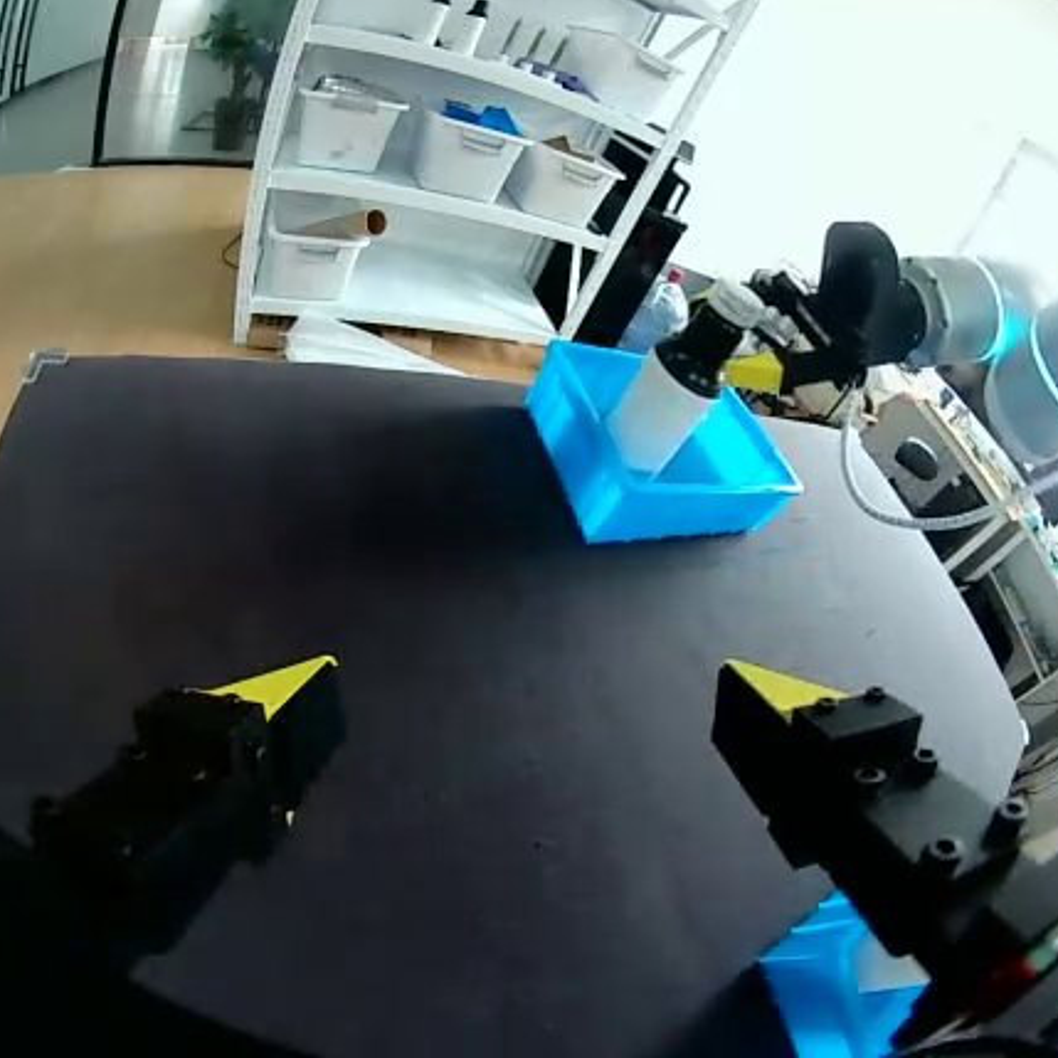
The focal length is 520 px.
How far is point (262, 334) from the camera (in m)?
1.432
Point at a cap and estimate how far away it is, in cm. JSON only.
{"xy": [731, 299], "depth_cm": 32.4}
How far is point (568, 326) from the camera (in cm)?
181.7
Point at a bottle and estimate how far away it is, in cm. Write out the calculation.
Position in the image: (676, 390)
Opposite edges: (652, 352), (716, 398)
Apparent size = √((716 − 652)² + (398 − 352)²) = 79 px
Physical size ≈ 5.8 cm
Distance from the camera = focal length × physical size ÷ apparent size = 520 × 5.8 ÷ 79 = 38.2 cm
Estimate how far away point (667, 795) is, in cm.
27.5
